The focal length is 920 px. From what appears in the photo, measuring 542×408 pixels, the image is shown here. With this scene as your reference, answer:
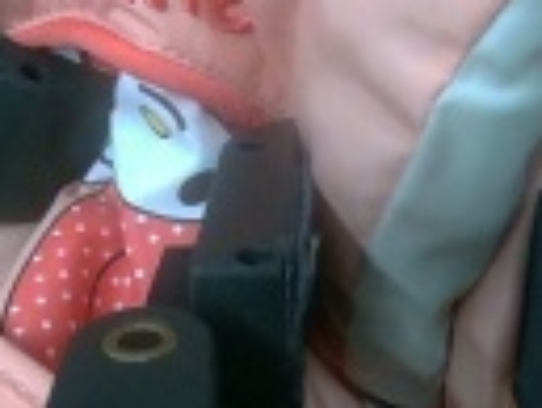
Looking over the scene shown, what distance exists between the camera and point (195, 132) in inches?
3.83

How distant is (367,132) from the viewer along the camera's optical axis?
8.5 cm

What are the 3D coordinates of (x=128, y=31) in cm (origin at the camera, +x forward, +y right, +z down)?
(9.9, -1.5, -1.9)

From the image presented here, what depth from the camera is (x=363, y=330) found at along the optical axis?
0.305 ft

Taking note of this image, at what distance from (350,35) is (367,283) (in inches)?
0.96

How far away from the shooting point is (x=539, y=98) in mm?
78

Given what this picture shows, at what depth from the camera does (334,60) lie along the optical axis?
0.086 meters

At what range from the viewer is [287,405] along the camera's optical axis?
0.241 ft

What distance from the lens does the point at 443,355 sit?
3.70 inches

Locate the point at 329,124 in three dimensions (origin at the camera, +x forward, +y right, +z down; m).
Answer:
(0.088, 0.006, -0.008)

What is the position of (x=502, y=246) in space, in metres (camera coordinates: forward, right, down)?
(0.089, 0.023, 0.004)

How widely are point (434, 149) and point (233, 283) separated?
2.3 cm

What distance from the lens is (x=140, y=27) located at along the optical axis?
9.9cm

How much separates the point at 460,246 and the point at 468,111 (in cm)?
1.4

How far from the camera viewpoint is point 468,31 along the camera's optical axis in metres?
0.076

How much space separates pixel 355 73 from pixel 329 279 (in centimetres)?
2.2
